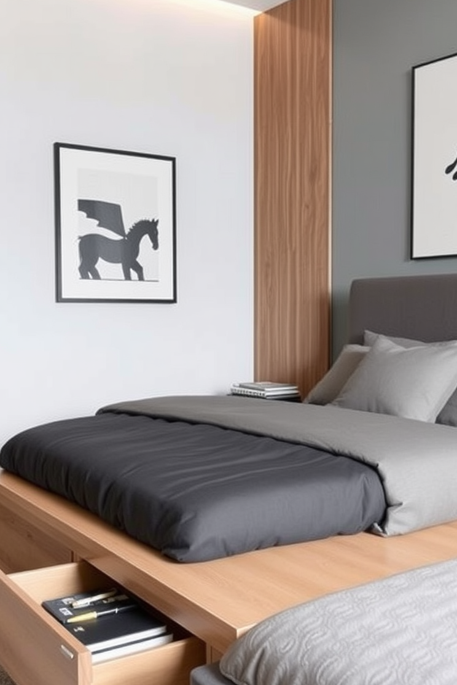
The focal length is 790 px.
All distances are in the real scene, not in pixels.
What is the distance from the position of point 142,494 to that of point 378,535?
63 cm

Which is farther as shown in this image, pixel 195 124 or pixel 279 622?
pixel 195 124

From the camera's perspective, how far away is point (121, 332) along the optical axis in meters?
4.05

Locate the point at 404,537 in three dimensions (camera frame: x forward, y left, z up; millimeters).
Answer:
(2061, -462, -514)

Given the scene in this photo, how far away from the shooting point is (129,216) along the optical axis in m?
4.04

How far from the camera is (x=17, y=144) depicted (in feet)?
12.2

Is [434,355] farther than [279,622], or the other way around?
[434,355]

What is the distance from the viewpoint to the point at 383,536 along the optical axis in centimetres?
206

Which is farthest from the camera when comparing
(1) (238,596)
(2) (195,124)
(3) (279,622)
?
(2) (195,124)

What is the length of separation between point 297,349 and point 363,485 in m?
2.26

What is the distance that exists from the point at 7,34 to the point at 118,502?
2.54 m

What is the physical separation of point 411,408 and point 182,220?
1.97 m

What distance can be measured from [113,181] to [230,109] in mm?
871

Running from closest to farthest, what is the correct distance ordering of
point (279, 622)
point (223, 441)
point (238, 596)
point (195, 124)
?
point (279, 622)
point (238, 596)
point (223, 441)
point (195, 124)

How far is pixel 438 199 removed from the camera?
354 centimetres

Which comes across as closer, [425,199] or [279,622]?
[279,622]

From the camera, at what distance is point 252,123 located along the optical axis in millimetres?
4493

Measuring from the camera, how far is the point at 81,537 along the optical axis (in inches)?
83.1

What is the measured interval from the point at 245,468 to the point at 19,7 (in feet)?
8.73

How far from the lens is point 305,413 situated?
2736mm

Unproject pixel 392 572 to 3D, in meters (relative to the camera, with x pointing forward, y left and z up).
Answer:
(1.79, -0.37, -0.52)

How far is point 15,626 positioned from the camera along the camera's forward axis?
1788 mm

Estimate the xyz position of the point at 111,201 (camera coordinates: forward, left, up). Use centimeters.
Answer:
(398, 59, 71)
